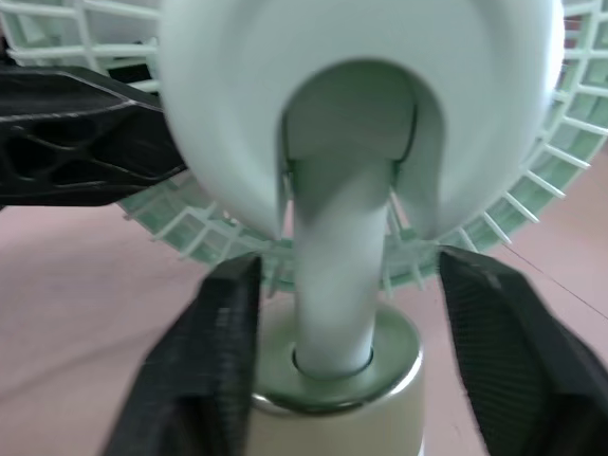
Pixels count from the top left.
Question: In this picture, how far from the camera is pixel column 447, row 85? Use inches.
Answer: Approximately 2.0 in

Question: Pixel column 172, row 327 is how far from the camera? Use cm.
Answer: Approximately 7.5 cm

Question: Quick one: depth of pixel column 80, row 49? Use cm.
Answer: Approximately 8.0 cm

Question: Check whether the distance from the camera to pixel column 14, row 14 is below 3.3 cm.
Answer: No

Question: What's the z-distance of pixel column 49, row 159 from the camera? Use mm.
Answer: Approximately 76 mm

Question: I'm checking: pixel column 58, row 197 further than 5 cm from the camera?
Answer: Yes

